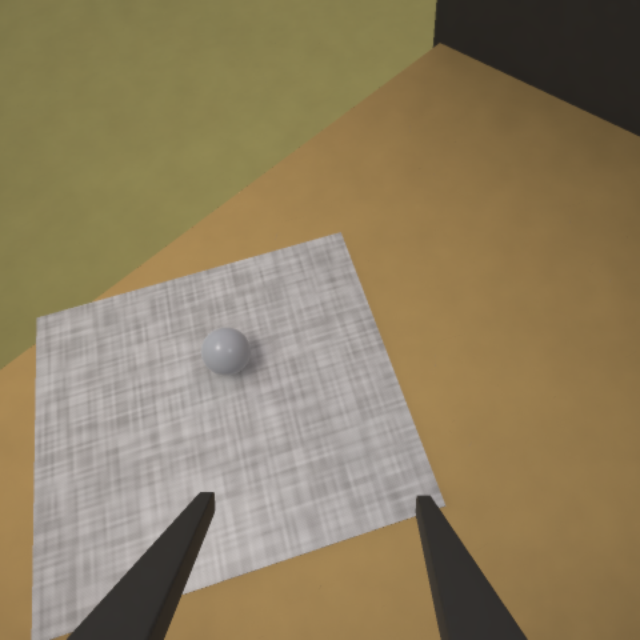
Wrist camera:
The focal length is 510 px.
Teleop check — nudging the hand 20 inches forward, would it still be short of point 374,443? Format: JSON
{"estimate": false}

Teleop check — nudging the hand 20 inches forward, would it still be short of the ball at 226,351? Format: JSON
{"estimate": false}

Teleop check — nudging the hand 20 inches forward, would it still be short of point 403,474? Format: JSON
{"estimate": false}

